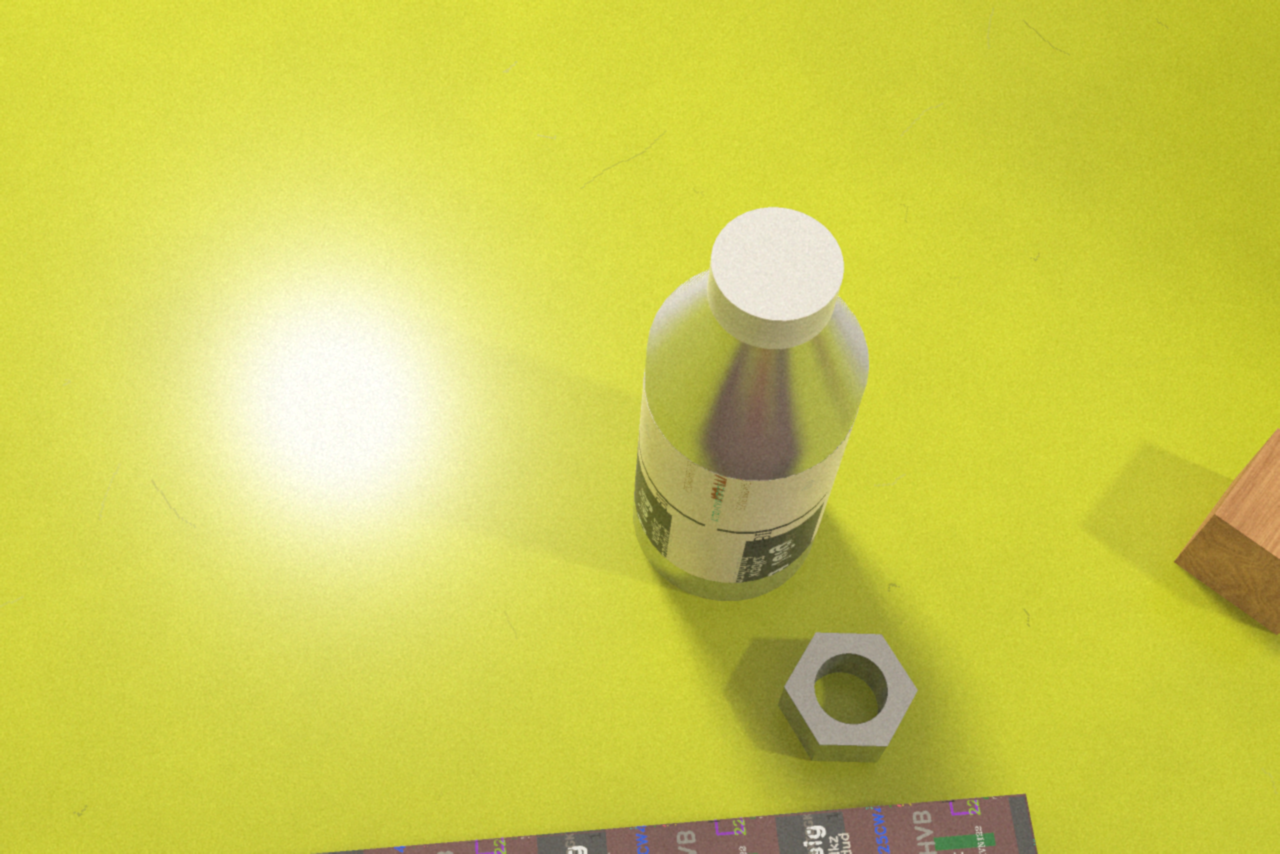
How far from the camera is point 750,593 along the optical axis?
1.595 ft

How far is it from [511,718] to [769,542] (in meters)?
0.090

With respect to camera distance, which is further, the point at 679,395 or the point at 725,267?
the point at 679,395

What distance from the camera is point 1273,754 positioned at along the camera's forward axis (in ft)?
1.559

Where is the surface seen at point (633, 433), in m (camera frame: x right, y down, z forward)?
(-0.002, 0.002, 0.513)

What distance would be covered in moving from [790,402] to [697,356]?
0.025 m

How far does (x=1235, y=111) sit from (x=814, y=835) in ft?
1.017

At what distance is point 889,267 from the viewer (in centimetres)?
54.4

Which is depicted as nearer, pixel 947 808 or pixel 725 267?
pixel 725 267

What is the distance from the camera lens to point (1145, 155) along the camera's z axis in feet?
1.865

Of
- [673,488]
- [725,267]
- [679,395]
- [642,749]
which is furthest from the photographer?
[642,749]

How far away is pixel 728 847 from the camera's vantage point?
42.0 centimetres

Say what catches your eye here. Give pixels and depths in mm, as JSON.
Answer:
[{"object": "bottle", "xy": [747, 408], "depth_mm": 394}]

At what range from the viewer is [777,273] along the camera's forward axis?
37.5cm

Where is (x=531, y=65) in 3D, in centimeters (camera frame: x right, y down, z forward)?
(-3.7, -12.5, 57.5)

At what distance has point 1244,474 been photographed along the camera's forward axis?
0.475 m

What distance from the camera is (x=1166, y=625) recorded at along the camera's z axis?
0.492 meters

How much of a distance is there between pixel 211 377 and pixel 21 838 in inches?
5.77
